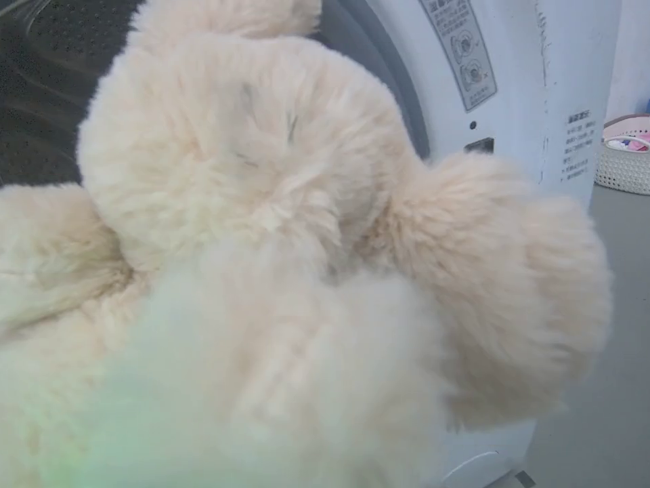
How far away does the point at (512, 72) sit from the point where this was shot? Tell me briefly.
About 0.207 meters from the camera.
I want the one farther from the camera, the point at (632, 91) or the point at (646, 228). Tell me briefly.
I'd go with the point at (632, 91).
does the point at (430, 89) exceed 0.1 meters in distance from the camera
yes
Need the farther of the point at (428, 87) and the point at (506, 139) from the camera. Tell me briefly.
The point at (506, 139) is deeper.
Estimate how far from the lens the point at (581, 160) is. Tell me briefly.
Looks like 0.244 meters.
